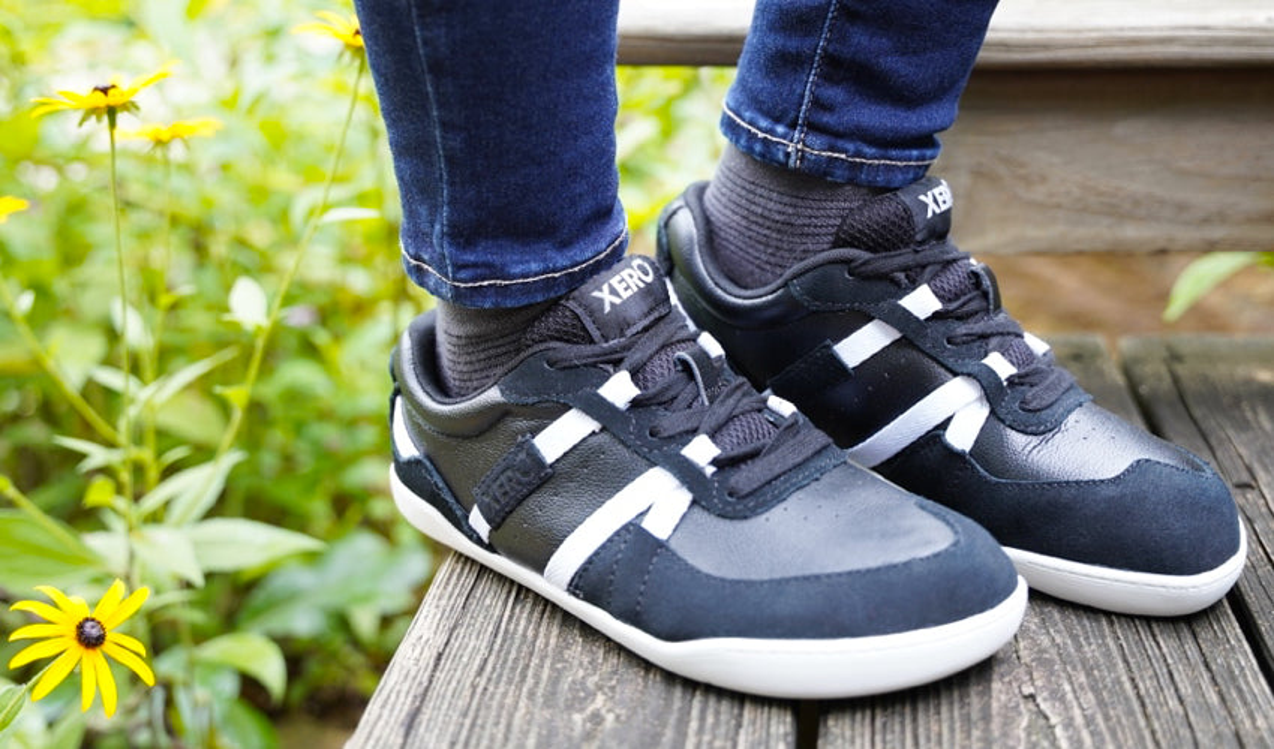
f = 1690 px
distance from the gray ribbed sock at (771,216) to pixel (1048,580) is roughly 7.7 in
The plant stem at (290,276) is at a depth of 29.5 in.
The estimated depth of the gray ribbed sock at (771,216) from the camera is 29.2 in.
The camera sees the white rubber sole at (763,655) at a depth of 24.3 in.
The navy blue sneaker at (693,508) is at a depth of 25.5 in.
